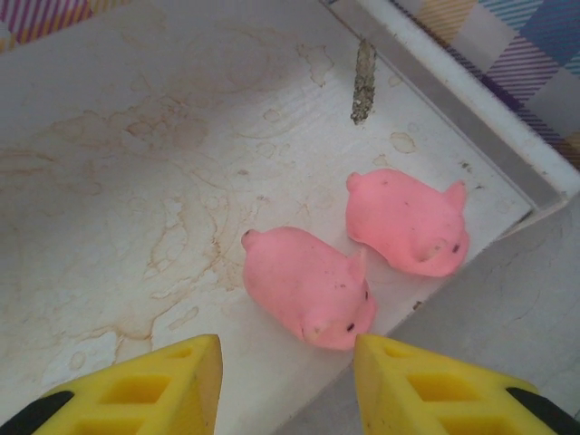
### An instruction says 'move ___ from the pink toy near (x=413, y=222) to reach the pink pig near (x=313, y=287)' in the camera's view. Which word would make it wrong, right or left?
Right

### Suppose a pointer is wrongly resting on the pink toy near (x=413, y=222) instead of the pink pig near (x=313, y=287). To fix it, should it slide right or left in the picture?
Left

